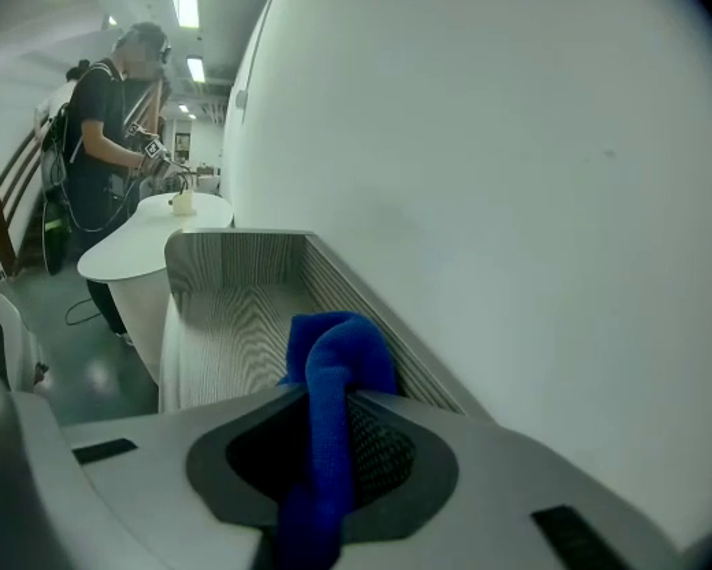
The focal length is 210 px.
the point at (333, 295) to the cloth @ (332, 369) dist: 3 inches
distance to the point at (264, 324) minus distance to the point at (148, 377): -23 inches
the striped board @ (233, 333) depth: 5 inches
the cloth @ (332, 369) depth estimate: 4 inches
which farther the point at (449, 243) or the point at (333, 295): The point at (333, 295)
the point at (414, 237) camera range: 4 inches
